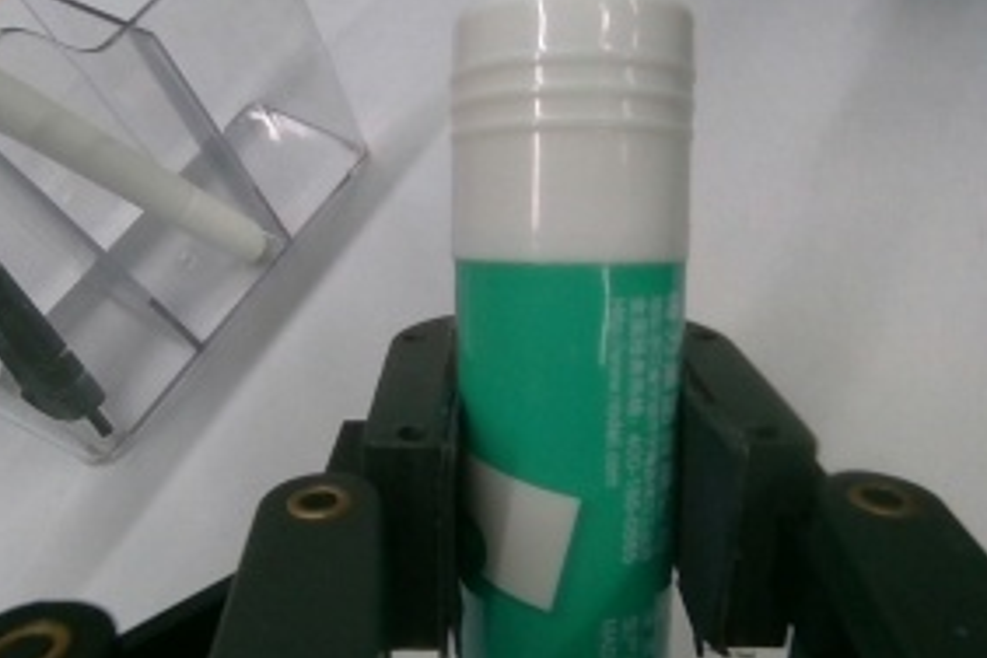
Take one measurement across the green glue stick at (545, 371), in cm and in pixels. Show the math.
True size ≈ 2.4 cm
Opposite edges: (460, 371), (677, 371)
Size in pixels = 677 - 460 = 217 px
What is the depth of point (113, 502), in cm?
20.4
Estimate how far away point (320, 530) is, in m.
0.07
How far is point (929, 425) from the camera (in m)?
0.17
